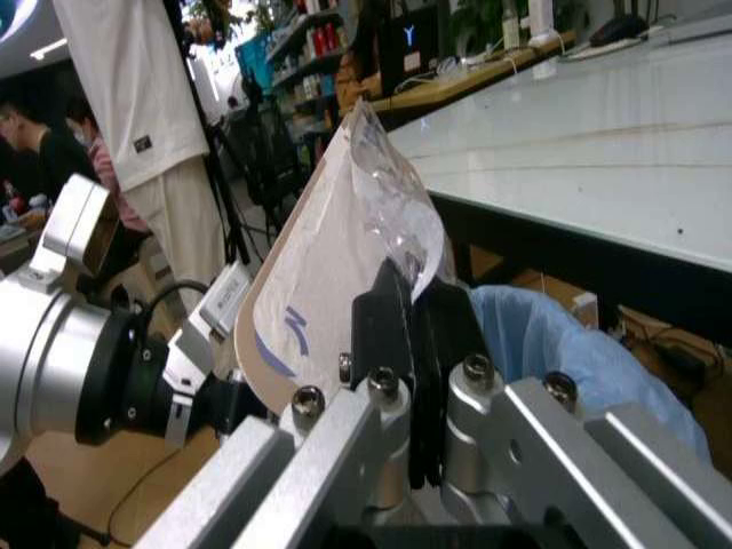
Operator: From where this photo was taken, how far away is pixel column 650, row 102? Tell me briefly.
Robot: Roughly 401 mm from the viewpoint.
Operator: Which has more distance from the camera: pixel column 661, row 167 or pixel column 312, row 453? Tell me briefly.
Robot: Pixel column 661, row 167 is farther.
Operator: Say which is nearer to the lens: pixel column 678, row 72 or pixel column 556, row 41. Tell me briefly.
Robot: I'd say pixel column 678, row 72.
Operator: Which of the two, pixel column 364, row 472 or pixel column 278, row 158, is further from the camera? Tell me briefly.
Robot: Pixel column 278, row 158 lies farther out.
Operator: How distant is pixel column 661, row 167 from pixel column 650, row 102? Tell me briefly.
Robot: approx 171 mm
